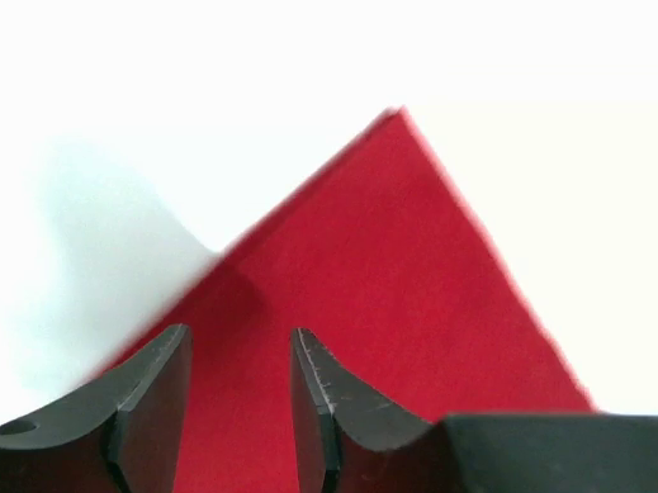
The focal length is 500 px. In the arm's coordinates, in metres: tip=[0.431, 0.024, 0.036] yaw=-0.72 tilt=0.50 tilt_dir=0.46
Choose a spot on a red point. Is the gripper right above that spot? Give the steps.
Red point: pixel (391, 290)
Spot straight below the gripper: (224, 299)
Offset right in the picture ~ 0.062 m
Offset up in the picture ~ -0.002 m
Picture right, in the arm's axes = (cos(yaw), sin(yaw)) = (cos(-0.72), sin(-0.72)) = (0.752, -0.659)
Picture up, in the arm's axes = (-sin(yaw), cos(yaw)) = (0.659, 0.752)
Move = offset right * picture right + offset up * picture up = 0.062 * (0.752, -0.659) + (-0.002) * (0.659, 0.752) = (0.045, -0.042) m
Goal = tip + move = (0.431, 0.024) + (0.045, -0.042) = (0.476, -0.018) m
Distance to move = sqrt(0.045**2 + (-0.042)**2) = 0.062 m
Lined up (within 0.02 m)? 0.062 >= 0.02, so no
